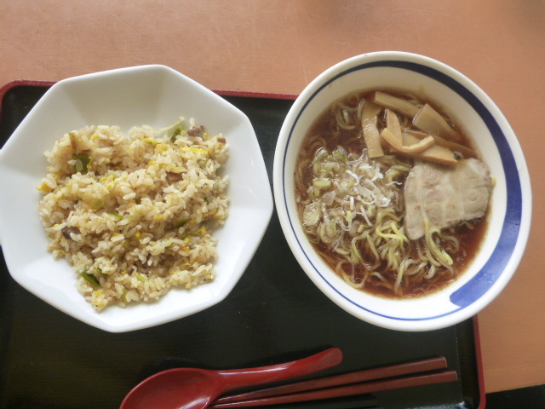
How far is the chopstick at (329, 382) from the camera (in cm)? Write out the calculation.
Edges: (215, 402), (446, 362)
True size: about 19.6 cm
Size in pixels = sqrt((446 - 215)^2 + (402 - 362)^2) = 234 px
Focal length: about 390 px
Depth = focal length * true size / size in pixels = 390 * 19.6 / 234 = 32.7 cm
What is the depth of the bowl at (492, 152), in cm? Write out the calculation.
Edges: (403, 51), (403, 331)
True size: about 23.1 cm
Size in pixels = 331 - 51 = 280 px
Depth = focal length * true size / size in pixels = 390 * 23.1 / 280 = 32.2 cm
